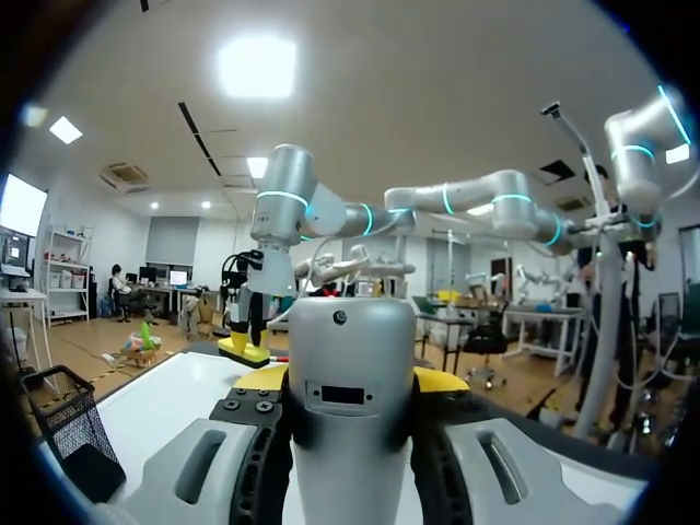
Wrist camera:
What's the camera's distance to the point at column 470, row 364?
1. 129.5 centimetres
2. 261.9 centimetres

2

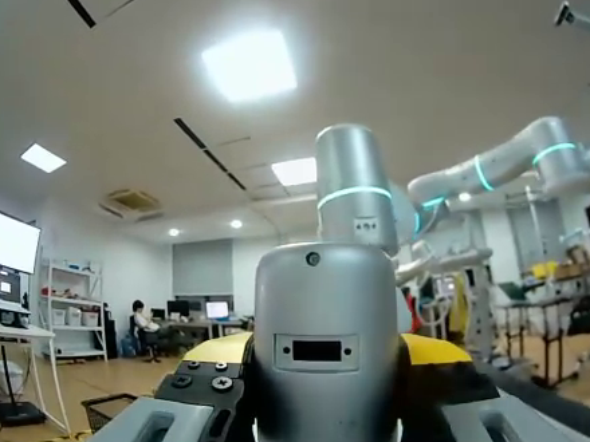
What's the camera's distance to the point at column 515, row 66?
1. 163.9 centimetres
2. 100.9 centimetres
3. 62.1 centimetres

1

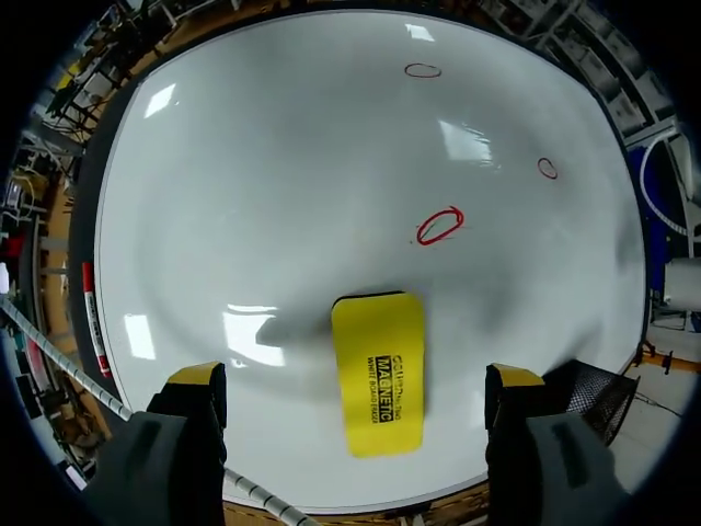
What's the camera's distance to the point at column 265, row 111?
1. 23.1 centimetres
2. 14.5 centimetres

2

